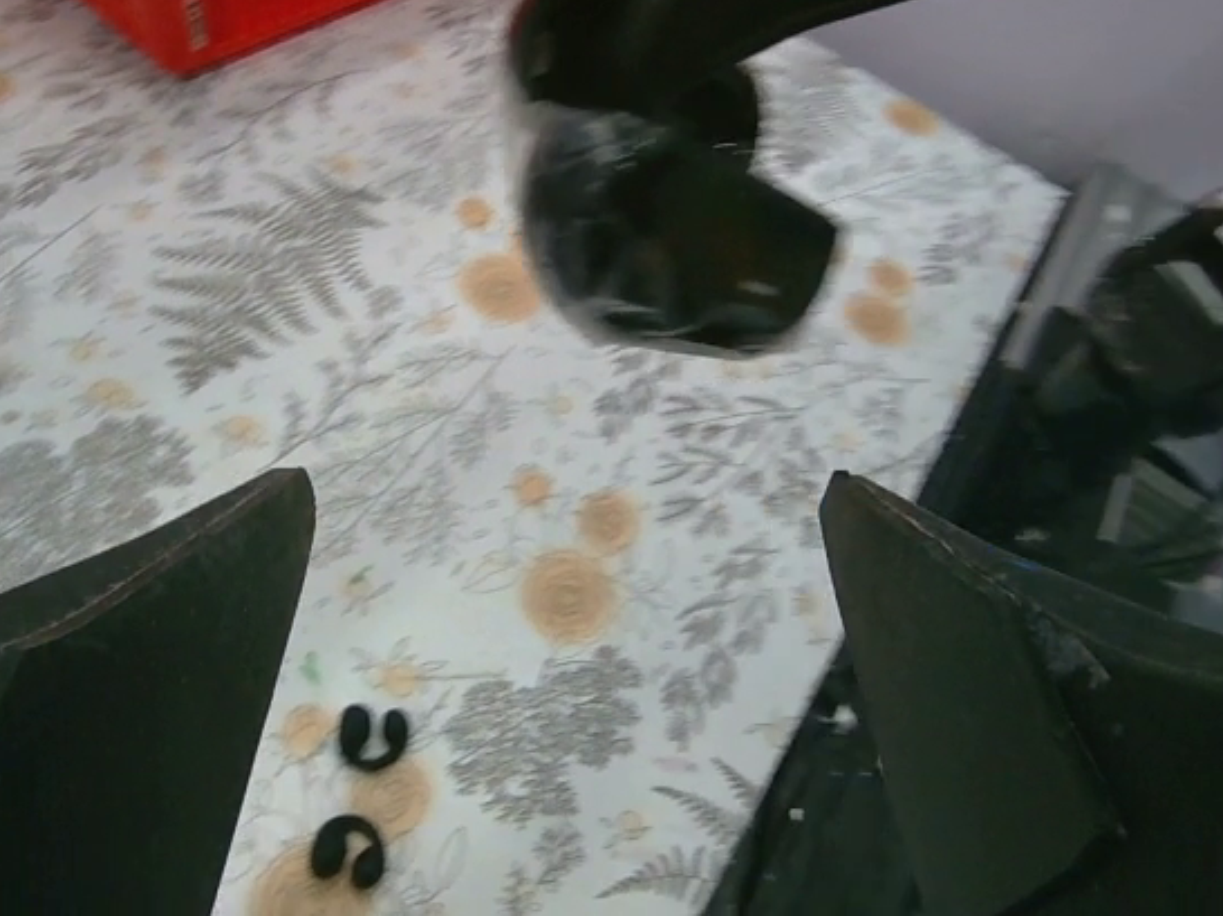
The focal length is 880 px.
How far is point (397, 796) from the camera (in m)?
0.32
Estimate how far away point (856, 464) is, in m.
0.45
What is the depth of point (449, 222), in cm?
48.5
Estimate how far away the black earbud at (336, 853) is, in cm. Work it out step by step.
Physical size ≈ 2.5 cm
Edges: (310, 853), (384, 853)
Size in the image = 384 − 310 = 74 px
Distance = focal length × physical size ÷ size in the image = 880 × 2.5 ÷ 74 = 29.7 cm
